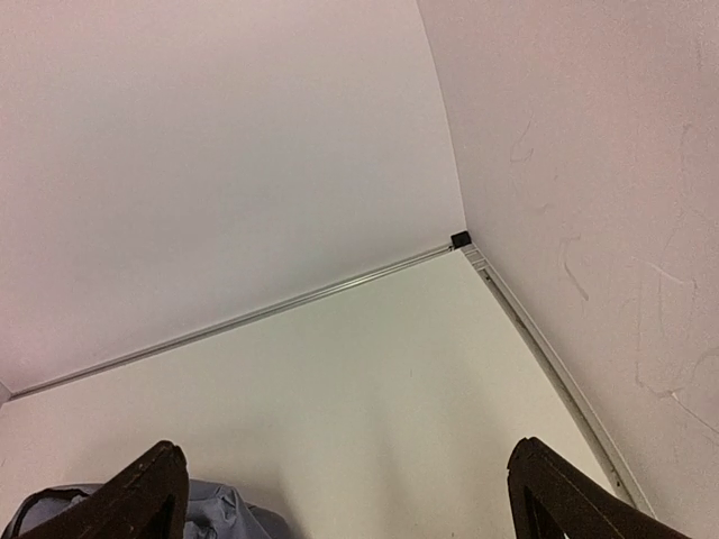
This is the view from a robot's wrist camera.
Of the spot at pixel (x=535, y=42) and the spot at pixel (x=551, y=350), which has the smaller depth?
Answer:
spot at pixel (x=535, y=42)
Which is closer to the camera if you compare the spot at pixel (x=310, y=436) and the spot at pixel (x=136, y=220)?
Answer:
spot at pixel (x=310, y=436)
Is the camera closer to the spot at pixel (x=320, y=131) than to the spot at pixel (x=242, y=323)? Yes or no?
Answer:
Yes.
Distance between the spot at pixel (x=535, y=42) and the spot at pixel (x=320, y=131) please
Use inches. Roughly is fine.
Answer:
13
Estimate the distance from the camera to the spot at pixel (x=361, y=480). Use inches. Roughly is fine.
Answer:
14
For the log: distance between the spot at pixel (x=136, y=220) and the spot at pixel (x=361, y=480) (inches)? Roughly is fine.
Answer:
19
Could you tell me how far apart the spot at pixel (x=310, y=436) and the spot at pixel (x=551, y=350) really are (inches)? Roughly is fine.
Answer:
11
